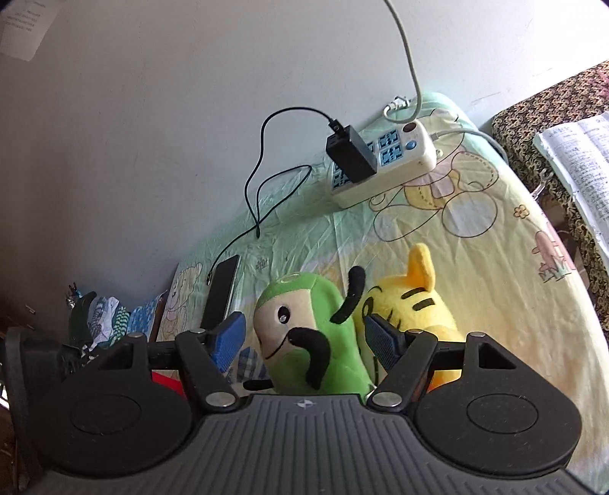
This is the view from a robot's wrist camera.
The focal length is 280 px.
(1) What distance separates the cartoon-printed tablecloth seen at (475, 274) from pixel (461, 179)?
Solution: I get 12.9 centimeters.
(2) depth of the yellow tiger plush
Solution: About 17.5 centimeters.
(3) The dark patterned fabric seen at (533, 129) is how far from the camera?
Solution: 37.9 centimeters or so.
